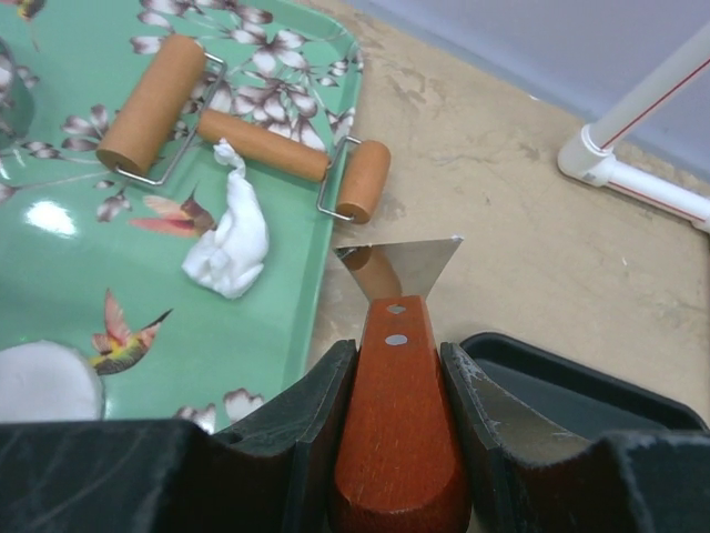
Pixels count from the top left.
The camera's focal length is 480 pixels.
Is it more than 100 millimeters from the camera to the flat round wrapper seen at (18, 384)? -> Yes
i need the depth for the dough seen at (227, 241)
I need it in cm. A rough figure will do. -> Looks like 32 centimeters.
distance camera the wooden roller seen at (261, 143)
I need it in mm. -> Somewhere near 343 millimeters.
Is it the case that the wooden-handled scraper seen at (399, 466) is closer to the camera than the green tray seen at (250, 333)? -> Yes
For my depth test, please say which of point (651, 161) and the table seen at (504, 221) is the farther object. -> Looks like point (651, 161).
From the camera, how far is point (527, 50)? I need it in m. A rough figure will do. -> Estimated at 0.47 meters.
